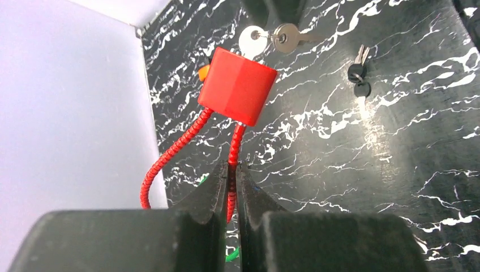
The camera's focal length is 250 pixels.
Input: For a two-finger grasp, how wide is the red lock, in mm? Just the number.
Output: 32
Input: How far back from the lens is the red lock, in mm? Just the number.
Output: 120
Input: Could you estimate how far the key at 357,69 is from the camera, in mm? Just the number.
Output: 367
